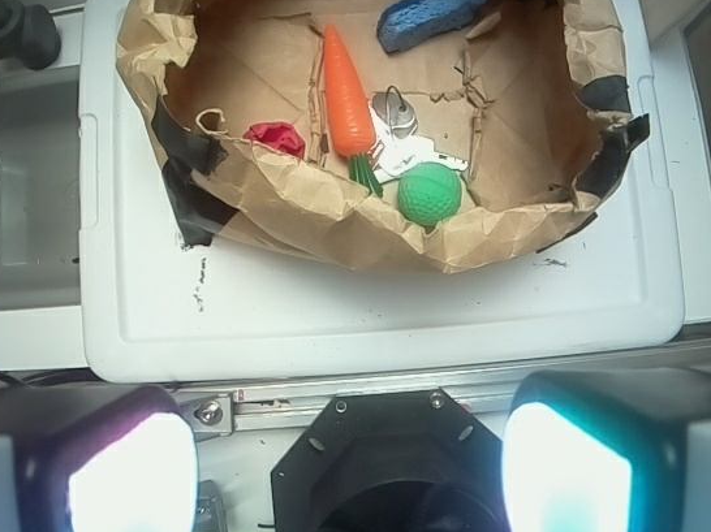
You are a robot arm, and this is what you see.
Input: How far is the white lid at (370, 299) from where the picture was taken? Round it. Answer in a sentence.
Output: The z-distance from the camera to the white lid at (370, 299) is 0.28 meters.
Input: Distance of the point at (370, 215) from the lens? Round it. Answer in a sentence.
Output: The camera sees the point at (370, 215) at a depth of 0.18 meters.
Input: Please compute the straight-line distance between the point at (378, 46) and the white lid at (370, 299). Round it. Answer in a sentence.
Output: Taking depth into account, the point at (378, 46) and the white lid at (370, 299) are 0.18 meters apart.
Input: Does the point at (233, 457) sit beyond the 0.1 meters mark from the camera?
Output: Yep
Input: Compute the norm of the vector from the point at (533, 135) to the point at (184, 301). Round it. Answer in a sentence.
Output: From the point at (533, 135) to the point at (184, 301) it is 0.26 meters.
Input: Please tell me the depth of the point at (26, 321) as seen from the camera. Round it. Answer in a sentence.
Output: In camera coordinates, the point at (26, 321) has a depth of 0.28 meters.
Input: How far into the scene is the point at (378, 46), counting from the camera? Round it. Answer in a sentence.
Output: The distance from the camera to the point at (378, 46) is 0.30 meters.
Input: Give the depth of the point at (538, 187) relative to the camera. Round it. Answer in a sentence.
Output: In camera coordinates, the point at (538, 187) has a depth of 0.29 meters.
